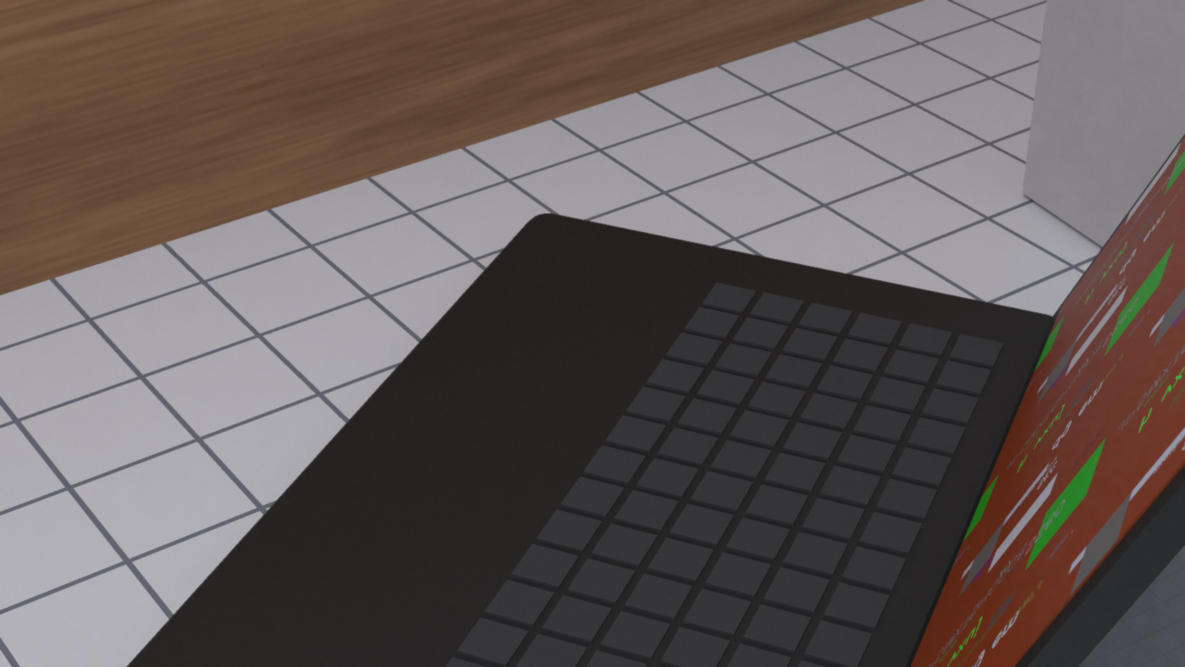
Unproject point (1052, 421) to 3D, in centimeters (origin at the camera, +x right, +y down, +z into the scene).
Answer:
(13.5, 2.6, 58.2)

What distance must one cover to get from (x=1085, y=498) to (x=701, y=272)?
31.9cm

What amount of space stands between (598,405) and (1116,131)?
0.804 feet

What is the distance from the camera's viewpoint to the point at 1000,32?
98.6cm

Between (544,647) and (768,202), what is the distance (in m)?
0.31

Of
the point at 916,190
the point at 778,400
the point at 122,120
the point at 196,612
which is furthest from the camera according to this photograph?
the point at 916,190

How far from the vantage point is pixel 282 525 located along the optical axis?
636 mm

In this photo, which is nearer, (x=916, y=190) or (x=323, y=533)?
(x=323, y=533)

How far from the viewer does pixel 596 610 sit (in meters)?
0.60

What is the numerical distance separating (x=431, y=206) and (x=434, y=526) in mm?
236

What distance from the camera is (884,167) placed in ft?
2.85

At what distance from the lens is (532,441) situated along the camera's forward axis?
674 millimetres

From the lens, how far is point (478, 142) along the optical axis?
2.917 ft

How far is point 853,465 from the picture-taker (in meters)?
0.66

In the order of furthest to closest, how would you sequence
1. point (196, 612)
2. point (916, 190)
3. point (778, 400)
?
point (916, 190) → point (778, 400) → point (196, 612)

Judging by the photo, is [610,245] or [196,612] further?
[610,245]

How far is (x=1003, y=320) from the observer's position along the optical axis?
2.414 ft

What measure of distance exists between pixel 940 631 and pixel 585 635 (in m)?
0.11

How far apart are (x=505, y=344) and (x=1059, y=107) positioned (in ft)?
0.84

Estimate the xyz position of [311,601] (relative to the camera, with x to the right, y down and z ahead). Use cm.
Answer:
(-8.6, 8.2, 60.5)

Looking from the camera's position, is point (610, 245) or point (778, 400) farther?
point (610, 245)

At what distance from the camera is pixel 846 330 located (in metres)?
0.73

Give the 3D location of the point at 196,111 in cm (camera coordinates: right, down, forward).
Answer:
(-15.9, -8.9, 79.7)
